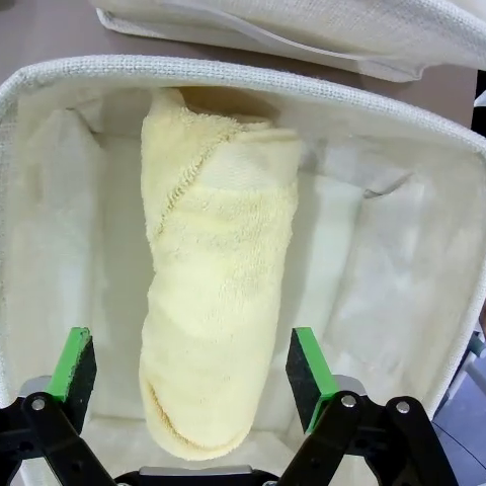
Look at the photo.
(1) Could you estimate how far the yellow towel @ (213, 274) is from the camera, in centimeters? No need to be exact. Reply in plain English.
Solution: The range from the camera to the yellow towel @ (213, 274) is 16 cm.
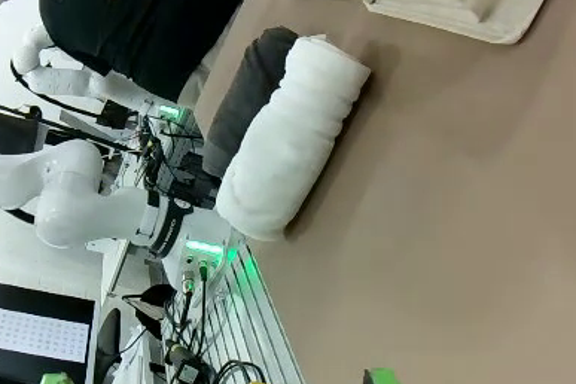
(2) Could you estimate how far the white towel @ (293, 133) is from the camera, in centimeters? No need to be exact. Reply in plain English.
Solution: The range from the camera to the white towel @ (293, 133) is 50 cm.
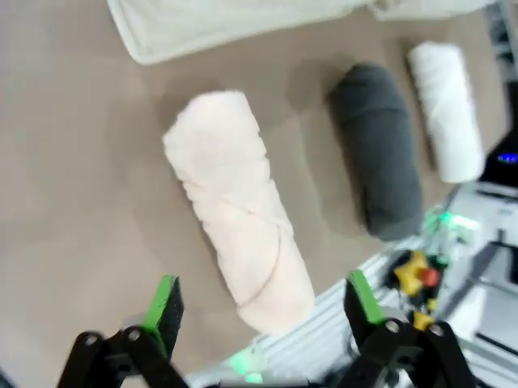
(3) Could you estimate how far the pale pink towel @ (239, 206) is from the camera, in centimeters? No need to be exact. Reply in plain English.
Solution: The range from the camera to the pale pink towel @ (239, 206) is 22 cm.
